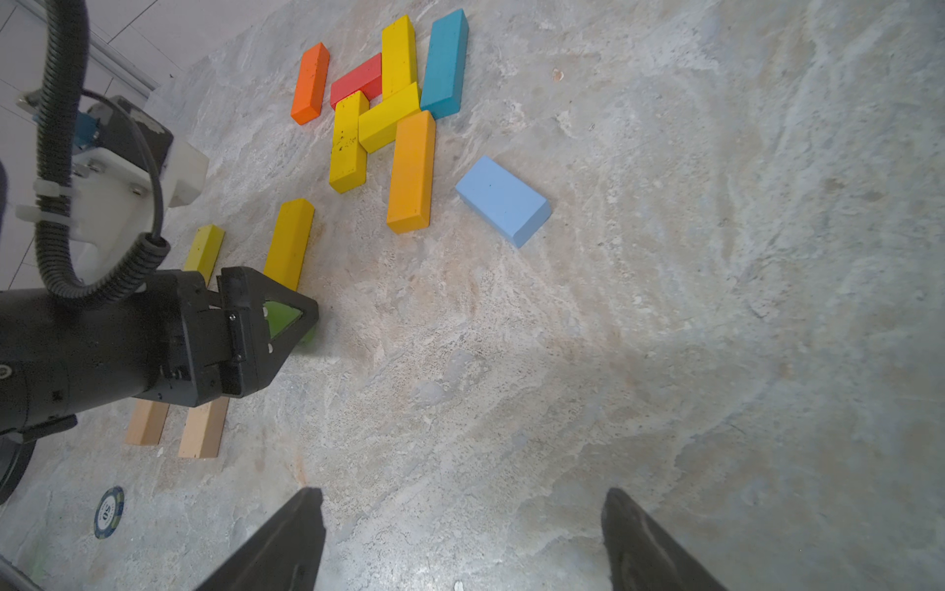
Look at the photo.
Question: Guess how far the light-blue block seen at (503,200) is from the lens. Answer in inches. Round it. Number only.
Answer: 8

Question: For a 0.6 in opening, is the light-blue block seen at (503,200) narrow enough? True or false?
Answer: false

